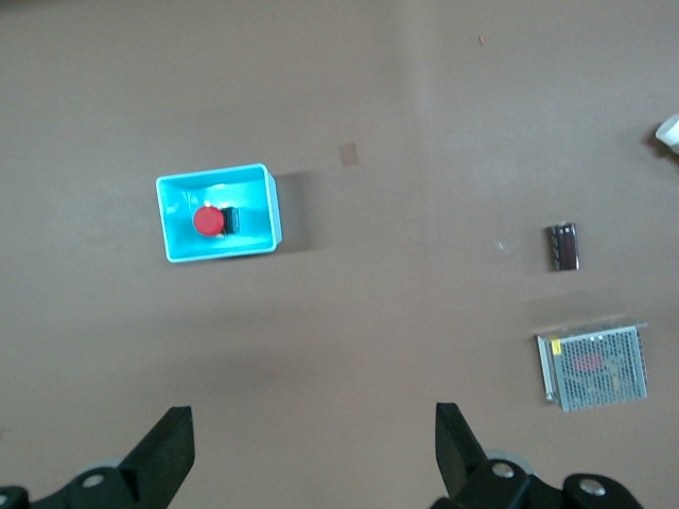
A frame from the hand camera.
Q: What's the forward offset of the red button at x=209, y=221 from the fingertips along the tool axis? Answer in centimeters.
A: 35.0 centimeters
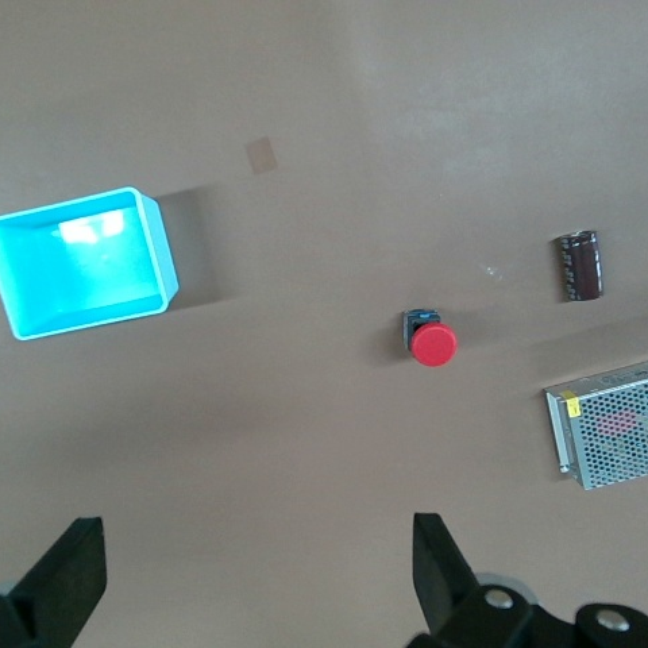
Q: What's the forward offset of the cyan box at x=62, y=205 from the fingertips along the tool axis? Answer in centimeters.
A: 28.9 centimeters
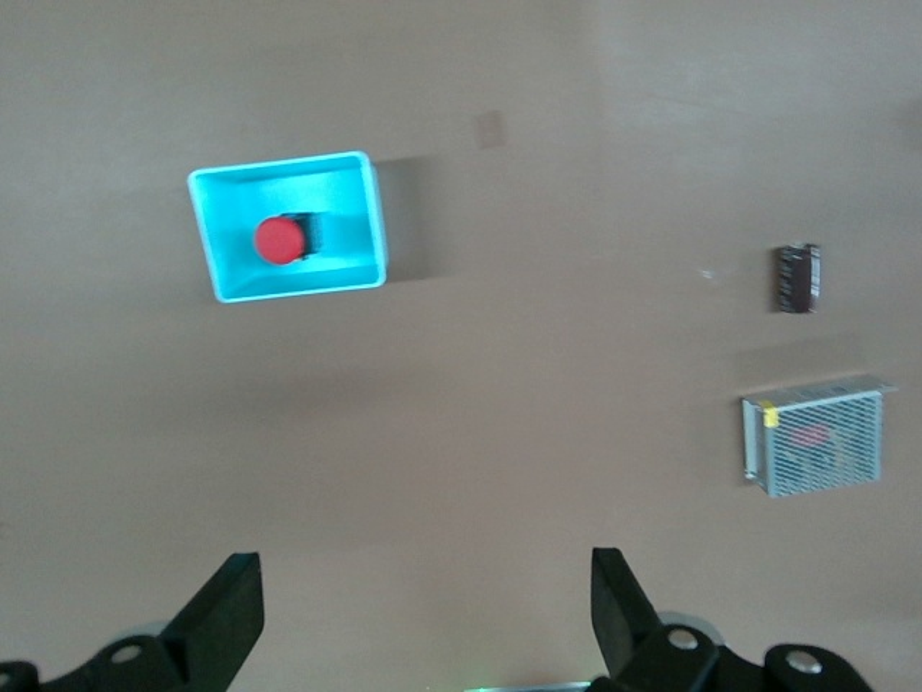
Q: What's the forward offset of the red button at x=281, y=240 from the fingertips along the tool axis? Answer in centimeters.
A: 29.3 centimeters
